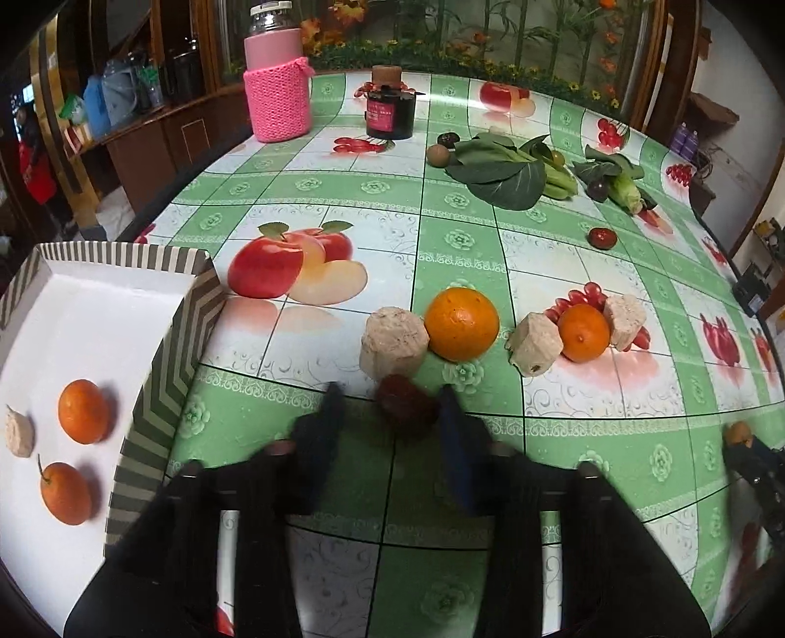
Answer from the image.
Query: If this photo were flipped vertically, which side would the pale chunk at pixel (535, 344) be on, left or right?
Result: right
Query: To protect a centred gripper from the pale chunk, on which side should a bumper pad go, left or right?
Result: right
